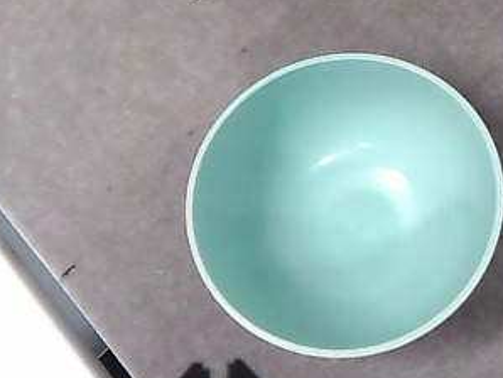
Looking at the picture, what's the actual width of the teal bowl in millimeters?
About 119 mm.

Estimate the distance from the camera to the teal bowl. Report lengths in millimeters.
About 339 mm.

